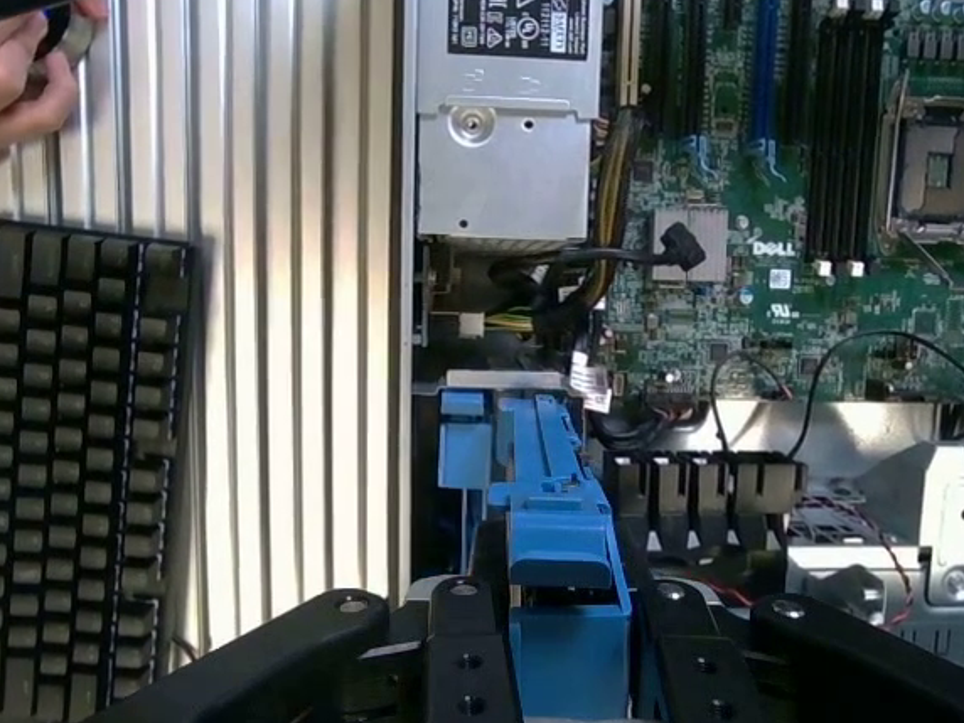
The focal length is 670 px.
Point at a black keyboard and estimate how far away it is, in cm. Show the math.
Position in the image: (73, 314)
Endpoints: (49, 722), (78, 232)
Size in pixels = √((78 - 49)² + (722 - 232)²) = 491 px
True size ≈ 28.7 cm
Depth = focal length × true size / size in pixels = 670 × 28.7 / 491 = 39.2 cm
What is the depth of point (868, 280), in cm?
40.8
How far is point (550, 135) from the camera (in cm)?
24.1
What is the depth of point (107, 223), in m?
0.392
